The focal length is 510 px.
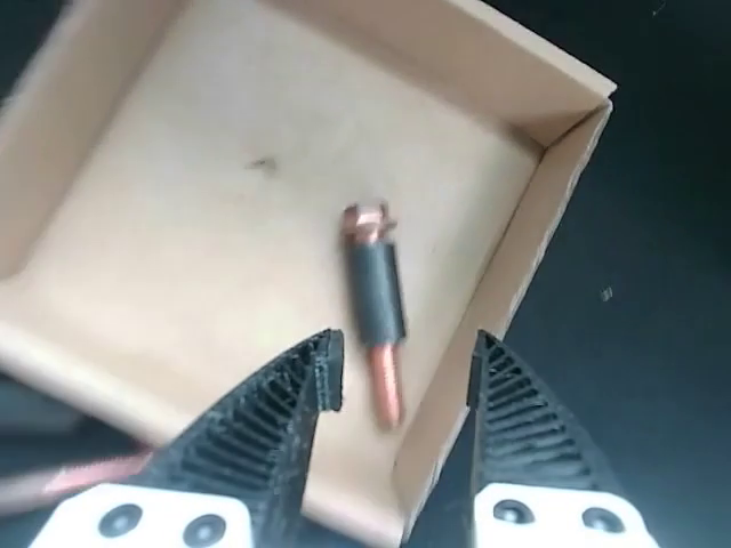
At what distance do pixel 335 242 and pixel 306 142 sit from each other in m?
0.04

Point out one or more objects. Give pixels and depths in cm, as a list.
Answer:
- cardboard box (501,263): 18.9 cm

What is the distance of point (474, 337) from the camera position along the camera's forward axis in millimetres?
178

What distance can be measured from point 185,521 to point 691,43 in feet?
0.83

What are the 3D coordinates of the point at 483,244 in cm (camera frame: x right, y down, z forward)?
(4.0, -1.1, 20.1)

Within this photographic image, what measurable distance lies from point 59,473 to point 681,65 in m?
0.28

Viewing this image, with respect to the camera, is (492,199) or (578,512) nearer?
(578,512)

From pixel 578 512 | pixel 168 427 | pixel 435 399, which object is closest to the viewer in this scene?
pixel 578 512

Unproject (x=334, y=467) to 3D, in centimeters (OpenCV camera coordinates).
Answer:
(-1.6, 6.7, 17.8)

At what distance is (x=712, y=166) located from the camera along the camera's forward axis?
0.21m

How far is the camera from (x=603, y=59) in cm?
21.3

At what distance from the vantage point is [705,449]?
20.9 cm

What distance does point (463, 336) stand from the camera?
0.619ft

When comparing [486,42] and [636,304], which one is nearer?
[486,42]

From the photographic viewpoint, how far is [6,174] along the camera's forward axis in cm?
14.6

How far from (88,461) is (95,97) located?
0.407 feet

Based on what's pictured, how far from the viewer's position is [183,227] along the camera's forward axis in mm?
189

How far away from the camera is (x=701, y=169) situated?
21.4cm
